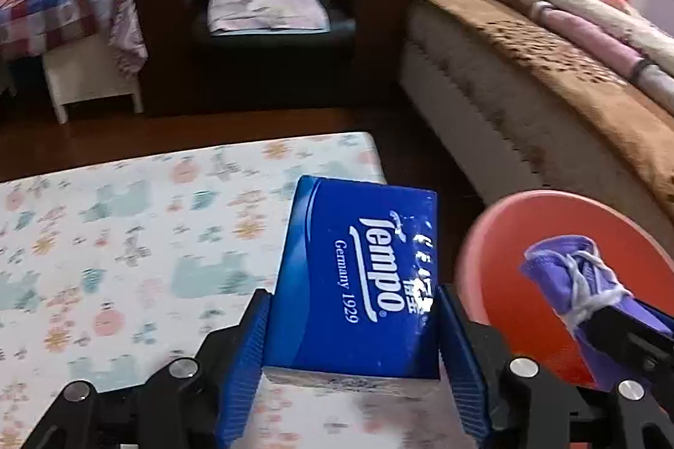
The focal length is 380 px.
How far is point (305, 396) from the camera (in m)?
0.195
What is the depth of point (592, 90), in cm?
60.3
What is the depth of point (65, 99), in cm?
111.3
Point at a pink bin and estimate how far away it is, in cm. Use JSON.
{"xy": [499, 296], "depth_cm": 35.4}
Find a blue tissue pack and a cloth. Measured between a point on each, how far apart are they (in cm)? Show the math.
Blue tissue pack: at (351, 307), depth ≈ 10.8 cm
Cloth: at (237, 11), depth ≈ 106.4 cm
Gap in the image plane ≈ 72.3 cm
Depth gap = 106.4 - 10.8 = 95.6 cm
Total distance = sqrt(gap in the image plane^2 + depth gap^2) = sqrt(72.3^2 + 95.6^2) = 119.9 cm
